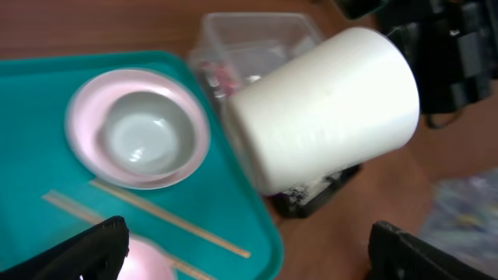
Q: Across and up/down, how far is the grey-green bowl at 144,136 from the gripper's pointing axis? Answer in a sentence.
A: It's 6.0 inches to the left and 3.2 inches down.
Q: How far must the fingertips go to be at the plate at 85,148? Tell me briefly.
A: Estimated at 11.6 inches.
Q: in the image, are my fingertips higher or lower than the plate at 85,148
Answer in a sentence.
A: The fingertips are lower in the image.
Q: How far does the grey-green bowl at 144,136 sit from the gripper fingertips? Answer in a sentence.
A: I estimate 12.2 inches.
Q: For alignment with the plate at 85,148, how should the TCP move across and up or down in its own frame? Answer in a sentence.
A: To center the plate at 85,148 on the tool axis, the gripper moves 7.9 inches to the left and 2.8 inches down.
